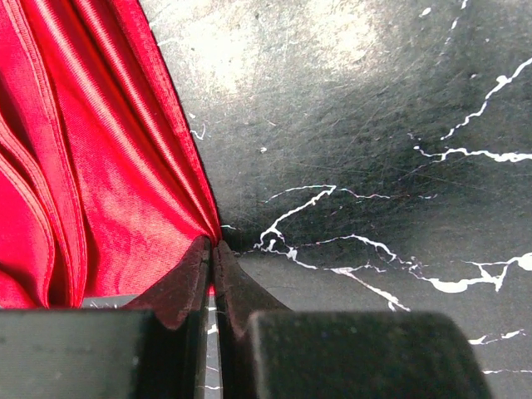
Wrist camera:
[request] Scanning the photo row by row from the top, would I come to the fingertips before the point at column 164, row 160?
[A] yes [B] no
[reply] B
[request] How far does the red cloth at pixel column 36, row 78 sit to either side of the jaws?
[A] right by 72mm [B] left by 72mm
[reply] B
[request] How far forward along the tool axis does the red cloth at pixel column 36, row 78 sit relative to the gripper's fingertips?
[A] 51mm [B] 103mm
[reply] A
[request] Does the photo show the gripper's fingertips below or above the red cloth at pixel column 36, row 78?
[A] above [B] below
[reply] B
